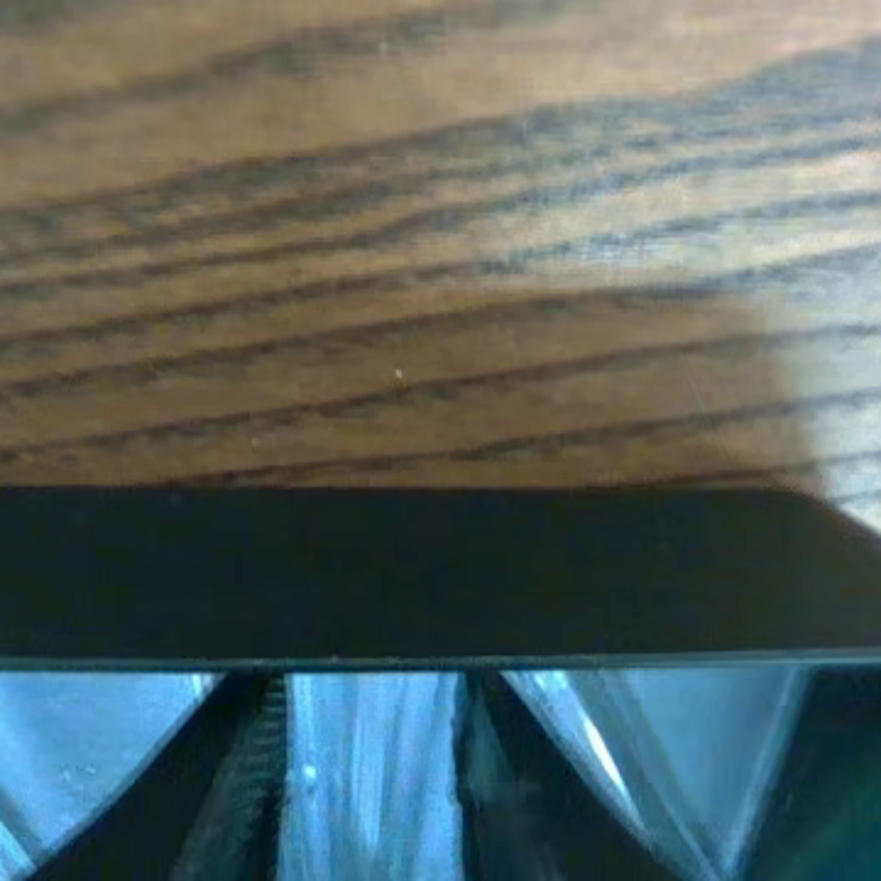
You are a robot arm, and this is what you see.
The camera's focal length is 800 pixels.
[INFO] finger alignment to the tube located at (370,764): 0.0 inches to the right and 1.5 inches down
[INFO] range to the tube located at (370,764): 5.3 inches
